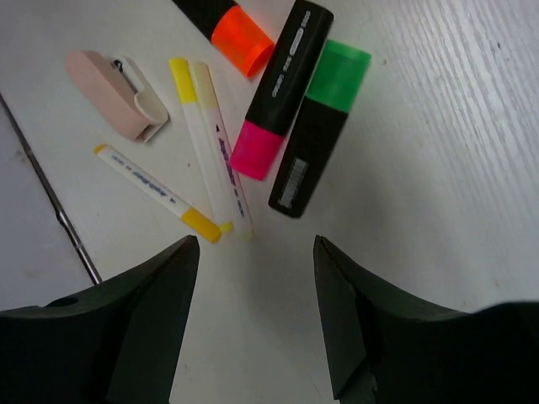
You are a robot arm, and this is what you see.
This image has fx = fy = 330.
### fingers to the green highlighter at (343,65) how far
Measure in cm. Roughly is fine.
Distance is 11 cm.

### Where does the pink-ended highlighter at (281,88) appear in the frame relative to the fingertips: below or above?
In the frame, the pink-ended highlighter at (281,88) is above the fingertips.

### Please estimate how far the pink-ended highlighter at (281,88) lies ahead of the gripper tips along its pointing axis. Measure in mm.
Around 92 mm to go.

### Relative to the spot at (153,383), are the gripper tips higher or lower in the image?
In the image, the gripper tips appear higher than the spot at (153,383).

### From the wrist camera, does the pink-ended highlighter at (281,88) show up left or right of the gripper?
Right for the pink-ended highlighter at (281,88).

